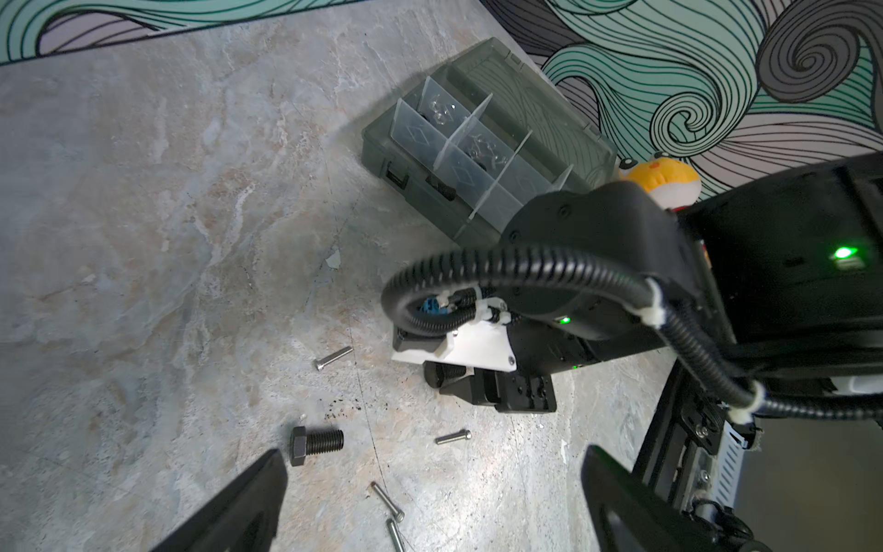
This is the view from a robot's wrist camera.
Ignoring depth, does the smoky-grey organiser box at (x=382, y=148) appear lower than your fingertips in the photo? no
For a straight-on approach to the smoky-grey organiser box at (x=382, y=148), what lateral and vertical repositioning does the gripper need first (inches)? 2.3 left / 2.2 up
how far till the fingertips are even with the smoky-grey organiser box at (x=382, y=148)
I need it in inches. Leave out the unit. 12.2
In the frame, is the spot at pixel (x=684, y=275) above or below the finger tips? above
